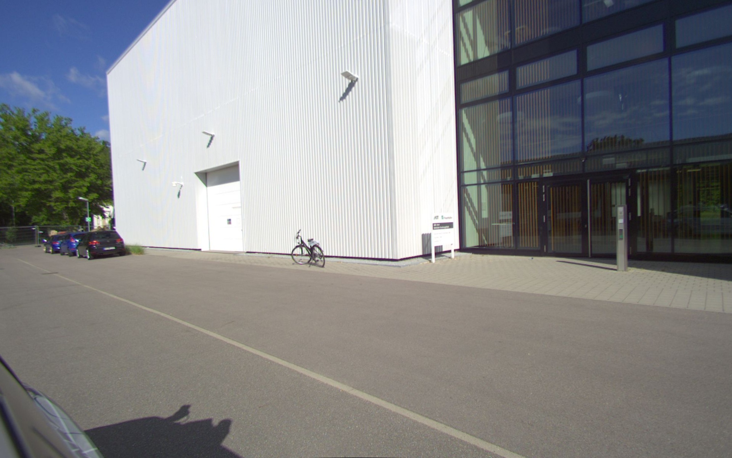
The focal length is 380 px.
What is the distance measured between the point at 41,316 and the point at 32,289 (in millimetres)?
4941

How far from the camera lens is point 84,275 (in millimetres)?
14199

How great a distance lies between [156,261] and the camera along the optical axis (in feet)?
59.0

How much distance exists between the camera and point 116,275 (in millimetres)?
13448

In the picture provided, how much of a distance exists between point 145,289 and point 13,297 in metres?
2.94

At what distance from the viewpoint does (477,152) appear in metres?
15.7

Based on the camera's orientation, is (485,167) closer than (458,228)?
No

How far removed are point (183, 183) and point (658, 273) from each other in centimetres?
2249

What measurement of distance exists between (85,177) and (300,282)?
4726cm

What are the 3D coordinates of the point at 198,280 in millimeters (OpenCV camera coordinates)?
(-4672, 1486, 10947)

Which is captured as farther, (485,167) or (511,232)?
(485,167)

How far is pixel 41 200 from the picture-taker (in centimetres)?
4466

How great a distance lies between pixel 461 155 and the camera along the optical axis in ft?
48.1

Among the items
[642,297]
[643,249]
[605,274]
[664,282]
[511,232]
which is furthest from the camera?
[511,232]

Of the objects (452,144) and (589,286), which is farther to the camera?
(452,144)

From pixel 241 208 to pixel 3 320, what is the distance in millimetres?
11563

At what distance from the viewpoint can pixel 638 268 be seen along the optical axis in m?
9.11

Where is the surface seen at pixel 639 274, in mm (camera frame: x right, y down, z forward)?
(6072, 993, 8284)

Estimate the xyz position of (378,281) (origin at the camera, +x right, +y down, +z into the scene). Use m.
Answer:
(0.43, 1.23, 9.03)

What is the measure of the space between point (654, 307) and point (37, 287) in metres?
14.7

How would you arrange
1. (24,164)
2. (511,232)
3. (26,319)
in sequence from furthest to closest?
(24,164)
(511,232)
(26,319)

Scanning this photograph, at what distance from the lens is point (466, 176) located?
14665 mm

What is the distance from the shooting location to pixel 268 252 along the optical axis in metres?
16.6
